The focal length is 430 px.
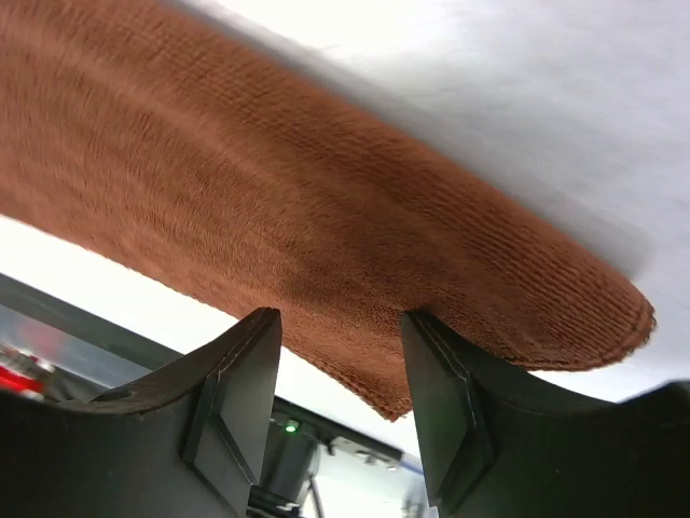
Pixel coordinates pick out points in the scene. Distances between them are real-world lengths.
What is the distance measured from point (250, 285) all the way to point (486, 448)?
11.6cm

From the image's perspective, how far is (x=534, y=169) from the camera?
84 millimetres

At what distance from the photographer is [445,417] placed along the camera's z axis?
9.3 centimetres

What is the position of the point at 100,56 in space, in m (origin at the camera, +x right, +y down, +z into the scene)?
(-0.055, -0.046, 0.096)

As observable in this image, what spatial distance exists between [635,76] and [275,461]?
0.339m

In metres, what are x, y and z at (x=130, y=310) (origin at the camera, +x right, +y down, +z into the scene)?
(-0.138, 0.034, 0.276)

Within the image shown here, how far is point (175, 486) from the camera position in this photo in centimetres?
6.3

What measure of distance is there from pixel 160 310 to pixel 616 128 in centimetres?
24.3

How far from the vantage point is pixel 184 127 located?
106mm

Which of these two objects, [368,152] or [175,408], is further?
[368,152]

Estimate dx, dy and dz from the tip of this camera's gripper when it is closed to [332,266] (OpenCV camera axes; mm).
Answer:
(0, -16, -16)

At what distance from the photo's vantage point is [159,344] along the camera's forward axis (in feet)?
1.093

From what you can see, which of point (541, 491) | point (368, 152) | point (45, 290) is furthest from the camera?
point (45, 290)

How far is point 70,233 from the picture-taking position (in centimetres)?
18.5

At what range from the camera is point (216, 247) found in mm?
150

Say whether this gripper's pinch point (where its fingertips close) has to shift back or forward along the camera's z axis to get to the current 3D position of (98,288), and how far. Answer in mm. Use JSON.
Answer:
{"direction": "forward", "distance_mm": 110}

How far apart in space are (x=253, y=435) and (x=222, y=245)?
0.065 m

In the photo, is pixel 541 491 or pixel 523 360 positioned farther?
pixel 523 360

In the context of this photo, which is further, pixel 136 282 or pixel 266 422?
pixel 136 282

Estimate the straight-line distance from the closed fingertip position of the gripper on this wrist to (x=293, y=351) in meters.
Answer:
0.061

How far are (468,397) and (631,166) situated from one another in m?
0.051

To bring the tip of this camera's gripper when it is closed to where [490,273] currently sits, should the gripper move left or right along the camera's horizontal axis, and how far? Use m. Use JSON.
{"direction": "right", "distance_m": 0.041}

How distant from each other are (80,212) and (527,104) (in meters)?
0.163

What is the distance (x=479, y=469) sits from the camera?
0.230 feet

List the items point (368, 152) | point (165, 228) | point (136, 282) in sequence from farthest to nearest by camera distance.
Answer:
1. point (136, 282)
2. point (165, 228)
3. point (368, 152)

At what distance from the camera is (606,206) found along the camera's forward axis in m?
0.085

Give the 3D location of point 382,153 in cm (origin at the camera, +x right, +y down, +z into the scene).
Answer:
(0.8, -2.2, 9.2)
